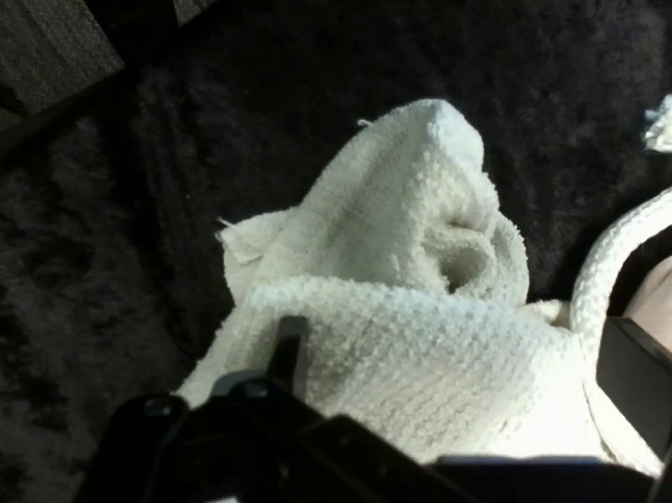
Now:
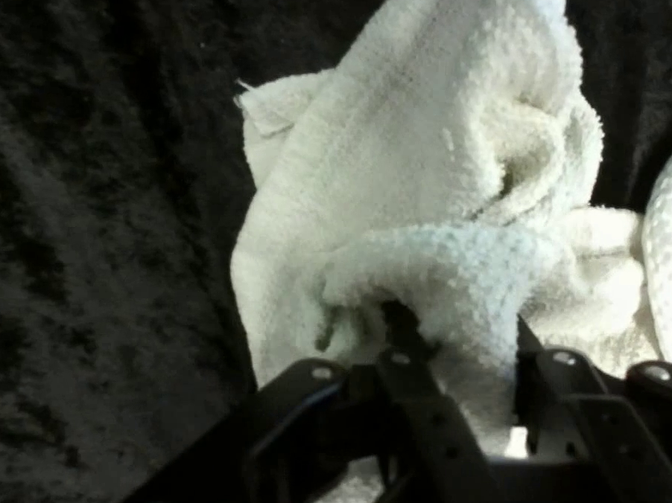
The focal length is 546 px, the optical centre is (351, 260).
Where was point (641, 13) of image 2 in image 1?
[547, 151]
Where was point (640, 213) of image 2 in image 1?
[565, 308]
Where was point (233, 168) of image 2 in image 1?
[217, 298]
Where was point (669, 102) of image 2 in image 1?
[577, 217]
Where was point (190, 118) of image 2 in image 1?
[181, 260]
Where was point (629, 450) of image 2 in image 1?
on the gripper
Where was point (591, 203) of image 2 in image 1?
[525, 303]
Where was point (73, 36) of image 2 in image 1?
[78, 199]
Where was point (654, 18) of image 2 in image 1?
[557, 155]
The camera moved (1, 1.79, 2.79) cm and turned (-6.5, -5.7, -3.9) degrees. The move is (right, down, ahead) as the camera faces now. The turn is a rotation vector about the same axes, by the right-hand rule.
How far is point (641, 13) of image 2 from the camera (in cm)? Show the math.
Match in image 1: (547, 151)
Lens distortion: small
With the camera's turn undone = (547, 151) rotated by (6.5, 5.7, 3.9) degrees = (628, 95)
Parallax in y = 95 − 13 = 82 px
Pixels from centre = 95 − 260 = -165 px
Depth = (focal length × move down − pixels from centre × move ahead) / parallax = (546 × 1.79 − (-165) × 2.79) / 82 = (977.34 − (-460.35)) / 82 = 1437.69 / 82 = 17.5 cm
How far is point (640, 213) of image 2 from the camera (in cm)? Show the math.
Match in image 1: (565, 308)
Lens distortion: small
With the camera's turn undone = (565, 308) rotated by (6.5, 5.7, 3.9) degrees = (627, 264)
Parallax in y = 264 − 213 = 51 px
Pixels from centre = 264 − 260 = 4 px
Depth = (focal length × move down − pixels from centre × move ahead) / parallax = (546 × 1.79 − 4 × 2.79) / 51 = (977.34 − 11.16) / 51 = 966.18 / 51 = 18.9 cm
